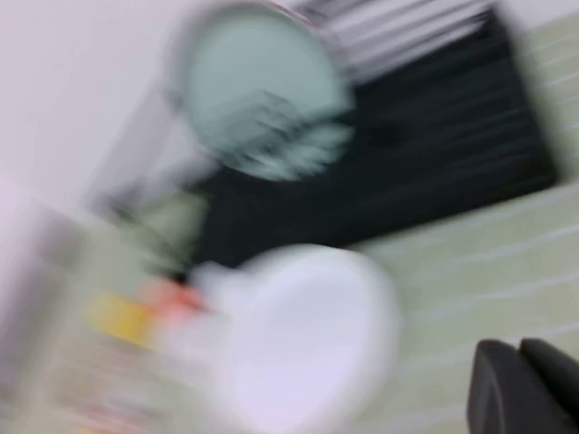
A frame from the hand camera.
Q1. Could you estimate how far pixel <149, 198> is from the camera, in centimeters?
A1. 76.8 cm

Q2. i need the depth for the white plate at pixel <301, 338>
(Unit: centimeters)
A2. 45.1 cm

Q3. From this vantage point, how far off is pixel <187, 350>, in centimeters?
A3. 51.9 cm

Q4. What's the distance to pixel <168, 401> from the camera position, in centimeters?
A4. 49.5 cm

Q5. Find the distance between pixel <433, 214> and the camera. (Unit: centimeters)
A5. 45.1 cm

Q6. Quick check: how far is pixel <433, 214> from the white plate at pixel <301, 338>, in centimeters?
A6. 14.7 cm

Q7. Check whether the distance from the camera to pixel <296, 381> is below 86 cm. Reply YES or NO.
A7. YES

